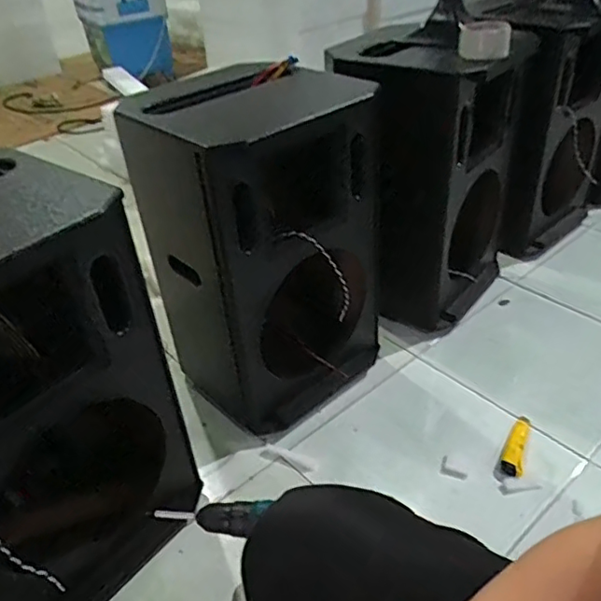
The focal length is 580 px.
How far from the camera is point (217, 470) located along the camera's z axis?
1.04 meters

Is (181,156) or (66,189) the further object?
(181,156)

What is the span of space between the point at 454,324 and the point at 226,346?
0.59 metres

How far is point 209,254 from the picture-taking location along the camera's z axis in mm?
917

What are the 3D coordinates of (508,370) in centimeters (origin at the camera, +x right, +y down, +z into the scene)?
(44.9, 15.0, 124.9)

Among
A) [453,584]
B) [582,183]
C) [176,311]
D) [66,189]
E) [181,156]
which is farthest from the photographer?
[582,183]

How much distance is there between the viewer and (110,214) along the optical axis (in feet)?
2.23

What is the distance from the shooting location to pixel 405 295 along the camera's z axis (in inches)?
52.55

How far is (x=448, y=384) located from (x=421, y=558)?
829 mm

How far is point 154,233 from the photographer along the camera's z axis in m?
1.04

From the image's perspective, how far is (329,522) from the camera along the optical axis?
48.1 cm

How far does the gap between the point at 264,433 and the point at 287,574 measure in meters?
0.67

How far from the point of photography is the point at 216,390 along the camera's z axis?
116.9 cm

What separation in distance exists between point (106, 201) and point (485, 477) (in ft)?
2.63

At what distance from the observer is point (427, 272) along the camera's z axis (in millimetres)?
1320

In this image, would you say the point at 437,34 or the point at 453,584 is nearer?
the point at 453,584

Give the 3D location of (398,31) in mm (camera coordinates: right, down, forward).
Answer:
(188, -514, 1102)

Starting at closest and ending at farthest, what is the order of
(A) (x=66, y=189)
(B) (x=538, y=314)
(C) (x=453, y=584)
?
1. (C) (x=453, y=584)
2. (A) (x=66, y=189)
3. (B) (x=538, y=314)

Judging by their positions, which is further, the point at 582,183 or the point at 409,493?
the point at 582,183

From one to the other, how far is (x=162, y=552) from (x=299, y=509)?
564mm

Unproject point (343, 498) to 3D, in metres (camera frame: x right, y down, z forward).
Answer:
(0.038, 0.172, 0.500)

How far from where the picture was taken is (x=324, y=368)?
3.787ft

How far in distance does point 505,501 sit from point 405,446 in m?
0.20
